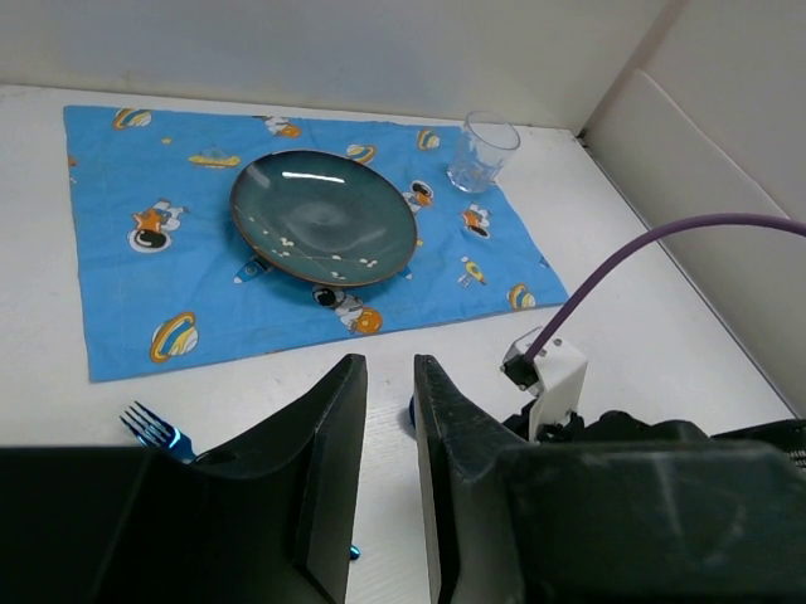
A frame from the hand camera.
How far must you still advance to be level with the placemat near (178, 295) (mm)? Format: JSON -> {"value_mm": 223}
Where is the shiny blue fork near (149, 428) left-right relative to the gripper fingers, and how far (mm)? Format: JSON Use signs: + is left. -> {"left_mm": 197}
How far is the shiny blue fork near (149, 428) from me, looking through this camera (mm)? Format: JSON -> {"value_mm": 385}
